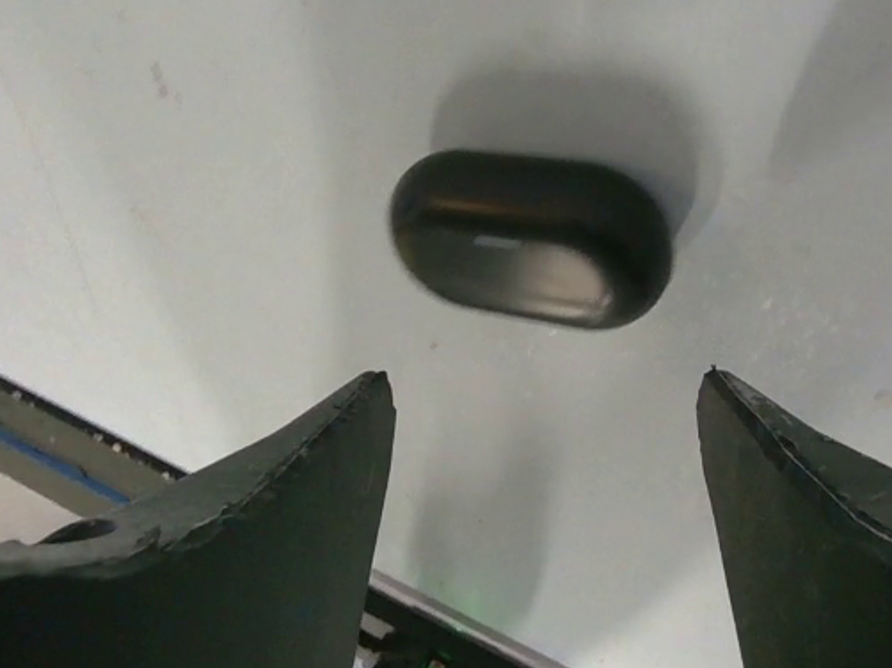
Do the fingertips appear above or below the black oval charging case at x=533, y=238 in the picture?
Below.

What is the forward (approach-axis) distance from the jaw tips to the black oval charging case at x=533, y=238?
Roughly 2.8 cm.

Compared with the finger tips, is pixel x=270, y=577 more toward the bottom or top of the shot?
Bottom.

